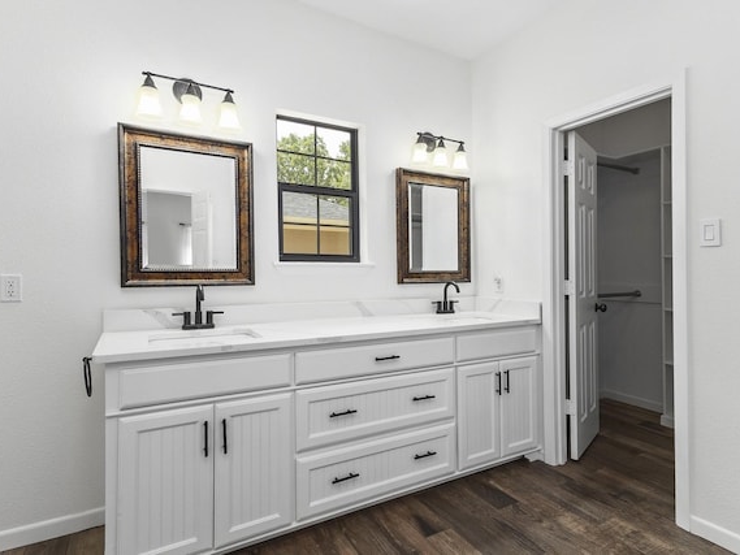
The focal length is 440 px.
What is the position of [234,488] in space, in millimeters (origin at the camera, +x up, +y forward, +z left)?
(-827, 1695, 532)

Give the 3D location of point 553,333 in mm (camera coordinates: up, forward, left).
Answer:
(-329, 2605, -1078)

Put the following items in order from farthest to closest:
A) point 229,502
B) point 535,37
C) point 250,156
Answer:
point 535,37 > point 250,156 > point 229,502

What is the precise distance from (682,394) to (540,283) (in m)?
0.91

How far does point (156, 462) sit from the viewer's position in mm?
1551

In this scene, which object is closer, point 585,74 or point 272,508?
point 272,508

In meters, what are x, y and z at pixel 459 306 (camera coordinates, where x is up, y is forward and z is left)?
(-0.20, 3.07, -0.62)

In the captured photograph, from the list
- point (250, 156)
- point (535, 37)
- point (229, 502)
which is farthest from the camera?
point (535, 37)

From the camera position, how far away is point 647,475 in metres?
2.46

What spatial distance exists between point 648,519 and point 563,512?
0.36 metres

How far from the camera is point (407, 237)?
9.34 ft

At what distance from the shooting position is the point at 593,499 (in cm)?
220

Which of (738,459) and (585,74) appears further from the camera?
(585,74)

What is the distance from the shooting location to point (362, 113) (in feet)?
8.89

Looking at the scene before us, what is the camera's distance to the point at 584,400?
278 cm

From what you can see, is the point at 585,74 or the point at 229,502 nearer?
the point at 229,502

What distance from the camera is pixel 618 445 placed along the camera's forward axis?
288 cm

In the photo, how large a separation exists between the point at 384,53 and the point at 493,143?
3.06 feet

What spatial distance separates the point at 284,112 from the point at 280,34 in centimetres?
43

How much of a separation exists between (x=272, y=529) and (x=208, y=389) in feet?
2.17

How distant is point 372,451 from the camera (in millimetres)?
2025

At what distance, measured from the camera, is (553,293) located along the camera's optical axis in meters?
2.60

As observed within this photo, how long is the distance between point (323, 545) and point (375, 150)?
2.15m
